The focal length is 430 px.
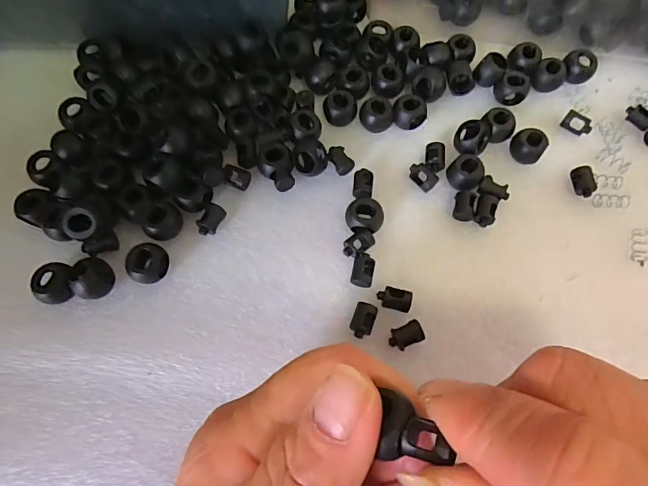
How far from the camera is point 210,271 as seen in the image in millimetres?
197

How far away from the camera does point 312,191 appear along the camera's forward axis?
210 millimetres

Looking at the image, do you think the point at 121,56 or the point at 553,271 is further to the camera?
the point at 121,56

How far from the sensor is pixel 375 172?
214 millimetres

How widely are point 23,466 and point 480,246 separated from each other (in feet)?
0.687

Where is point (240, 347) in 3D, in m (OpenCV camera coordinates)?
(-0.036, 0.045, 0.186)

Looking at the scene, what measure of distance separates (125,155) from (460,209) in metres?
0.162

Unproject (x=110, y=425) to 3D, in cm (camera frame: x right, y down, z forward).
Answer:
(-8.5, 7.3, 17.2)

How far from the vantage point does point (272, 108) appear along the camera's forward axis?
0.709 ft

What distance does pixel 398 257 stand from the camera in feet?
0.652

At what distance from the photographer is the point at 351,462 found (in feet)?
0.332

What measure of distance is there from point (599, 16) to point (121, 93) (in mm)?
261

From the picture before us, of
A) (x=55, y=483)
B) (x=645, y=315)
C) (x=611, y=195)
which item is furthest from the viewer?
(x=611, y=195)

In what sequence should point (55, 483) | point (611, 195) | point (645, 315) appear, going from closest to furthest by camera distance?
point (55, 483)
point (645, 315)
point (611, 195)

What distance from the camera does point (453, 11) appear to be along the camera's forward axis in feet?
0.793

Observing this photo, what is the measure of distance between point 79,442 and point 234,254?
9.6 cm

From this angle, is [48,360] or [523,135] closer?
[48,360]

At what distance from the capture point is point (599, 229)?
0.207 m

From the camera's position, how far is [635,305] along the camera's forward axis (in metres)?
0.193

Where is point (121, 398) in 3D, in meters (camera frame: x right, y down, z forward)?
(-0.083, 0.064, 0.177)

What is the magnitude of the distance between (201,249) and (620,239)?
0.197 metres

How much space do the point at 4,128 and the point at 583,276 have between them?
312mm
